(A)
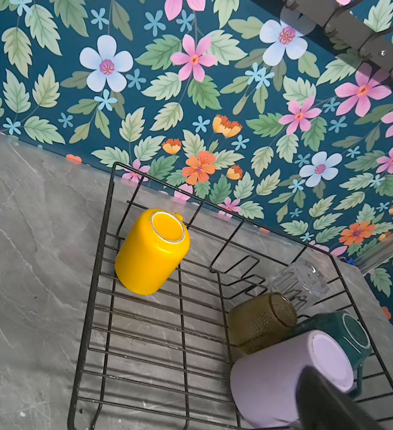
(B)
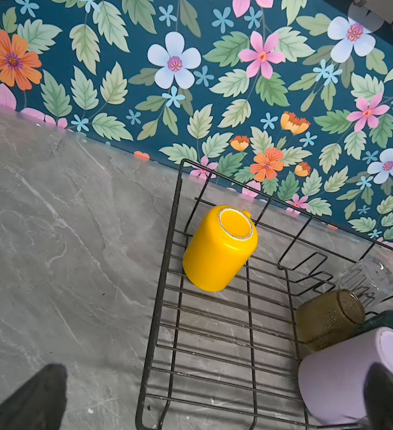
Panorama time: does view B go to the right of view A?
No.
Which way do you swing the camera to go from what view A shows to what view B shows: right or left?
Left.
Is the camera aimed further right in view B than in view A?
No.
